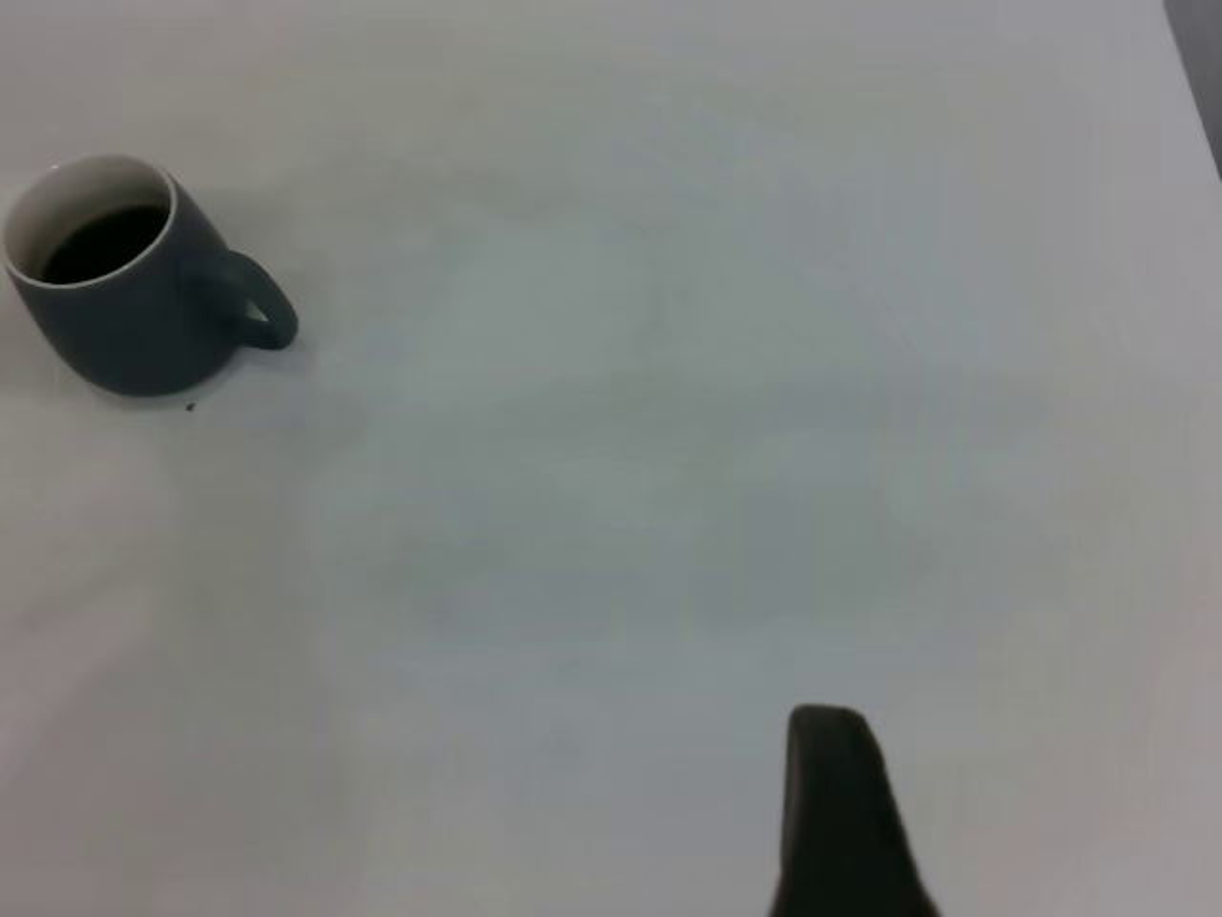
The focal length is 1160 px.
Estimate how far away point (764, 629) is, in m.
0.492
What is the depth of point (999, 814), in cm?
45.2
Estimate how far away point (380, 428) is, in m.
0.547
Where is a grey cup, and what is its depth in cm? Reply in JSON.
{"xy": [132, 287], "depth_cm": 49.1}
